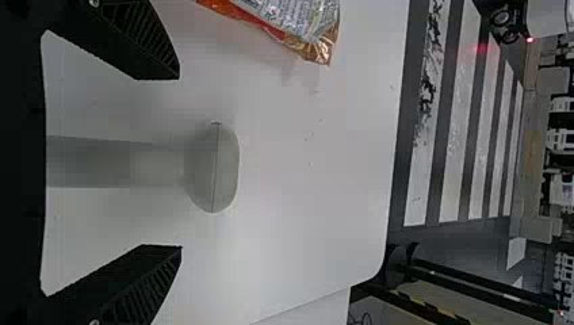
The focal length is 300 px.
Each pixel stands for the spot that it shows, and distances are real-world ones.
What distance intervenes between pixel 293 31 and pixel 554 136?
29.356 ft

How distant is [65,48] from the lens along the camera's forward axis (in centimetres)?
19.3

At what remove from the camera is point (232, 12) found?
0.258 metres

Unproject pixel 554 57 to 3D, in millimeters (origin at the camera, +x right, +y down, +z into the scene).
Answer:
(4923, -1945, 5472)

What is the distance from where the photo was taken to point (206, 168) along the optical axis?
10.06 inches

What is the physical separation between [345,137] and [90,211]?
1.007 feet

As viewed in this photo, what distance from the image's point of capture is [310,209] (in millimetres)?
373

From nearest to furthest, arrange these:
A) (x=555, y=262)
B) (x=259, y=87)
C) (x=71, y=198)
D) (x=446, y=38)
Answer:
1. (x=71, y=198)
2. (x=259, y=87)
3. (x=446, y=38)
4. (x=555, y=262)

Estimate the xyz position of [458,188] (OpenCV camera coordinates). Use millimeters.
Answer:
(1746, 290, 3065)

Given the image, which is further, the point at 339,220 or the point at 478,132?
the point at 478,132

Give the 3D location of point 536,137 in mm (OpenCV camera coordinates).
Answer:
(4766, -463, 5664)

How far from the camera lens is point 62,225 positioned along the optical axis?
0.201 m

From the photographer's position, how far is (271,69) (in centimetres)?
31.3

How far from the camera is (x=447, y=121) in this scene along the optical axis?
106.57 inches

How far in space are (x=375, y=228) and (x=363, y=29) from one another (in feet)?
1.016

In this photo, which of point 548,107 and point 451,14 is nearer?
point 451,14

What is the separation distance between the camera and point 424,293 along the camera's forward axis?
208.9 centimetres

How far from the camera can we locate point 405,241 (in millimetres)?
2292

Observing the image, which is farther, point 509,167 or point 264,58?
point 509,167

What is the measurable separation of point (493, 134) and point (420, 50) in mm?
2440

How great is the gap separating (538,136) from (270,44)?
732.4 centimetres

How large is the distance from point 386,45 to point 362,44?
70 millimetres

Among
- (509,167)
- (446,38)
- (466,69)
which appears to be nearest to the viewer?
(446,38)
